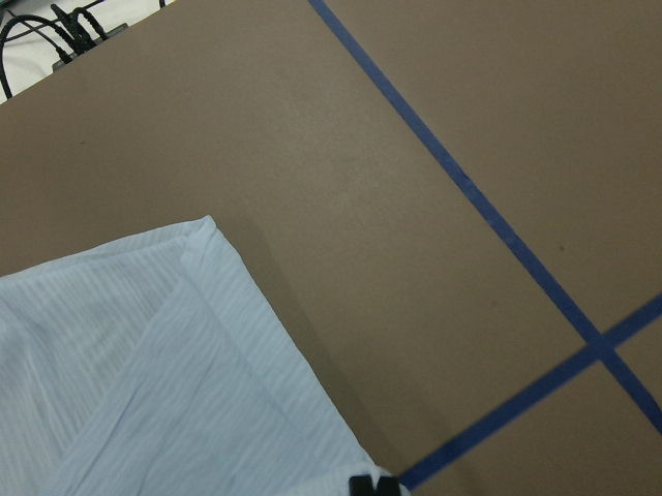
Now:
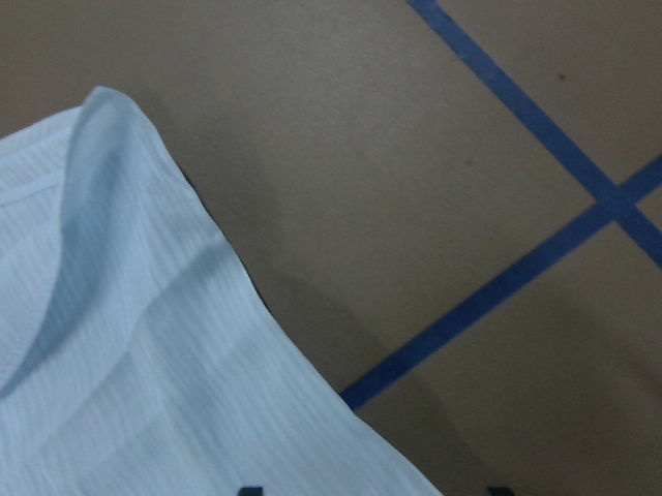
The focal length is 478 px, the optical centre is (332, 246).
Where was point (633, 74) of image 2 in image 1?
[612, 253]
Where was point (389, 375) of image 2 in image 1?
[429, 466]
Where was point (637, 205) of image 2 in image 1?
[615, 349]
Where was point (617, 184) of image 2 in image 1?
[600, 332]
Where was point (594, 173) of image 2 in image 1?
[585, 322]
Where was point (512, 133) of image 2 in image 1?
[526, 285]
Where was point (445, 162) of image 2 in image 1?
[476, 301]
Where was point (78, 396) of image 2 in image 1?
[162, 465]
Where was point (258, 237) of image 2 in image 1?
[327, 343]
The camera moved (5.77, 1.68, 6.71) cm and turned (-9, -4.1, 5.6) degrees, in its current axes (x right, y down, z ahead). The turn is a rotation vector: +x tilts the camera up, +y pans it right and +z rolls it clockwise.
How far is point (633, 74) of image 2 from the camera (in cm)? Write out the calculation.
In image 1: (612, 253)
Lens distortion: small
Corrected for the turn = (612, 253) rotated by (9, 4.1, -5.6) degrees = (660, 145)
Shift in y = 145 - 74 = 71 px
Pixels from centre = 145 - 246 = -101 px
Depth = (focal length · move down - pixels from centre · move ahead) / shift = (478 · 1.68 - (-101) · 6.71) / 71 = (803.04 - (-677.71)) / 71 = 1480.75 / 71 = 20.9 cm
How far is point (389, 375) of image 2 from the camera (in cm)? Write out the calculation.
In image 1: (429, 466)
Lens distortion: small
Corrected for the turn = (429, 466) rotated by (9, 4.1, -5.6) degrees = (476, 372)
Shift in x = 476 - 389 = 87 px
Pixels from centre = 476 - 332 = 144 px
Depth = (focal length · move right - pixels from centre · move ahead) / shift = (478 · 5.77 - 144 · 6.71) / 87 = (2758.06 - 966.24) / 87 = 1791.82 / 87 = 20.6 cm
